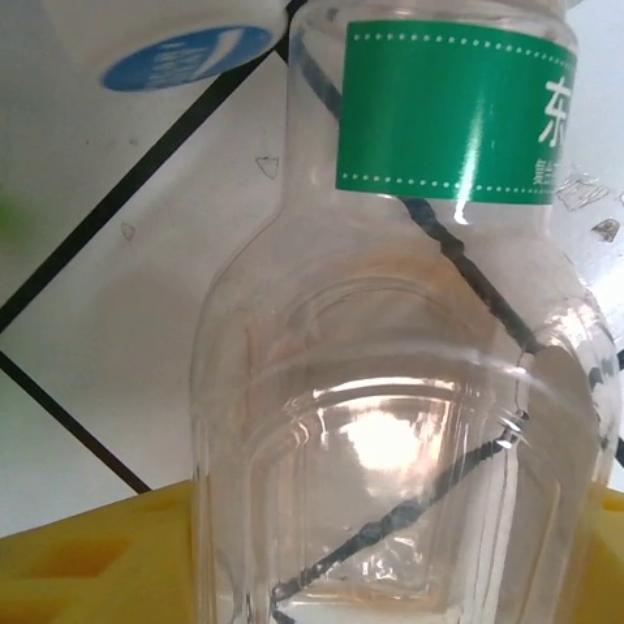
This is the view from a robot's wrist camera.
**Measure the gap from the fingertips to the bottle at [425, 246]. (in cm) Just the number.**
5.0

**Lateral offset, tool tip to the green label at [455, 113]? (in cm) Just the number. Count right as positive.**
+1.0

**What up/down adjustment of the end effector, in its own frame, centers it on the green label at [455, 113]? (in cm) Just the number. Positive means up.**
+6.5

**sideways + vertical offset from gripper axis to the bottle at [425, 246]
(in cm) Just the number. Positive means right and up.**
(+0.9, +3.8)

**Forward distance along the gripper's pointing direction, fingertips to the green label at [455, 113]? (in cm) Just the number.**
1.1

